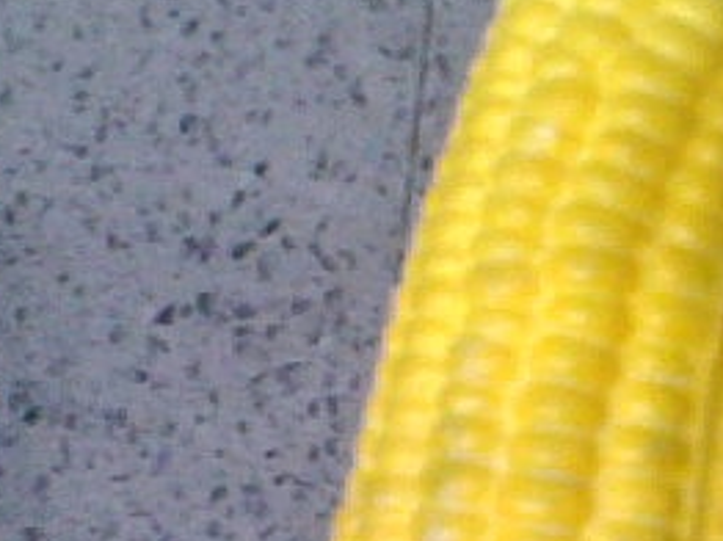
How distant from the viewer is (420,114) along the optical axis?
176mm

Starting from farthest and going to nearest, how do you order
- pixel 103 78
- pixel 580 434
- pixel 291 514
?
pixel 103 78
pixel 291 514
pixel 580 434

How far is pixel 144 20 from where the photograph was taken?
0.194 m

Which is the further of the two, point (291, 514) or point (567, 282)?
point (291, 514)

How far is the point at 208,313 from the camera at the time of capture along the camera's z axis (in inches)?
7.11

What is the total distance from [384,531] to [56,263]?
8.5cm

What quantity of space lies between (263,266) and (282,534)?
0.035m

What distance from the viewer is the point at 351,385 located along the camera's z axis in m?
0.171

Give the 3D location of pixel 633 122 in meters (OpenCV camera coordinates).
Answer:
(0.025, -0.013, 0.122)

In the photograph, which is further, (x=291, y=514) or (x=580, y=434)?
(x=291, y=514)

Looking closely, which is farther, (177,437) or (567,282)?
(177,437)

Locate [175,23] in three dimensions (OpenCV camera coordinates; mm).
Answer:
(-25, -33, 193)

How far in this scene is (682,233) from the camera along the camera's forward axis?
11.8cm

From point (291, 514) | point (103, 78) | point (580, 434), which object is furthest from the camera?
point (103, 78)

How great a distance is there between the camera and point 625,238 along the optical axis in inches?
4.66

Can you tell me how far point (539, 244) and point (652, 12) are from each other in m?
0.025

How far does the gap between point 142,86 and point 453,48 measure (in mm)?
44

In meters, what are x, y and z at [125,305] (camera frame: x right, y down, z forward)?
(-0.031, 0.005, 0.185)

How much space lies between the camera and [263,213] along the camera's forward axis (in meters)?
0.181

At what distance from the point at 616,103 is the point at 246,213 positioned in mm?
70

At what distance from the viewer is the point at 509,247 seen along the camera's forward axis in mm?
123

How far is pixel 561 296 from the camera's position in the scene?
11.8 centimetres

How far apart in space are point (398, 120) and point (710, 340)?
7.1 cm
